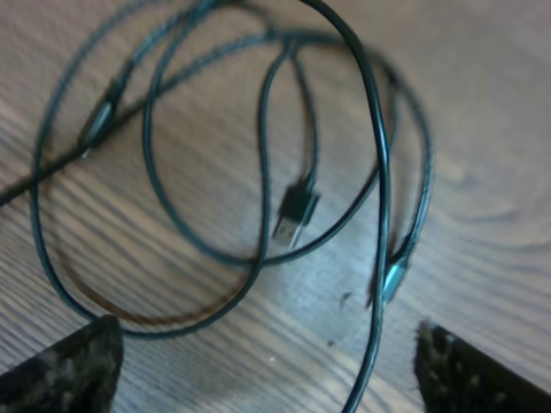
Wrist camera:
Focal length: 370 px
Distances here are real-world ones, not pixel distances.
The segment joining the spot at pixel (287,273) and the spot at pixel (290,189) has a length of 43 mm.
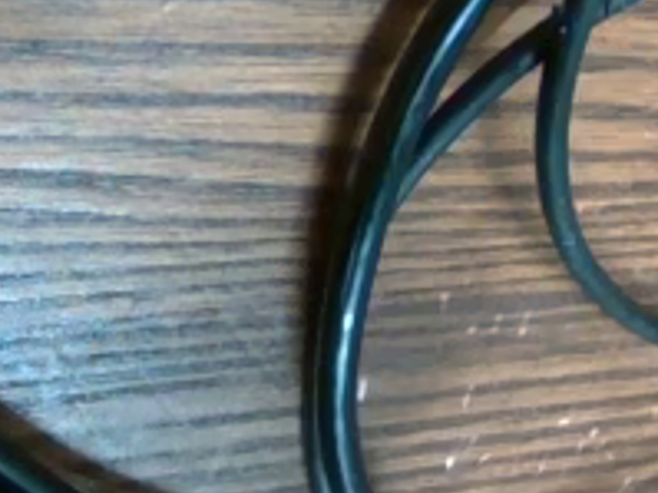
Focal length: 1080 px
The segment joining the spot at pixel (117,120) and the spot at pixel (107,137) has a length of 2 mm.
